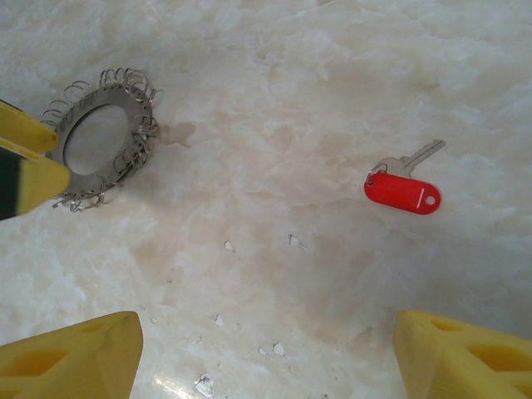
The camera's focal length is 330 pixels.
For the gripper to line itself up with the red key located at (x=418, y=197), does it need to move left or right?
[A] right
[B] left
[A]
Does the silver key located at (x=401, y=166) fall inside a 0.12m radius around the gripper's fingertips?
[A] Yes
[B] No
[B]
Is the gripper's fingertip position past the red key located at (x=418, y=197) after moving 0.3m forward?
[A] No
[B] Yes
[B]
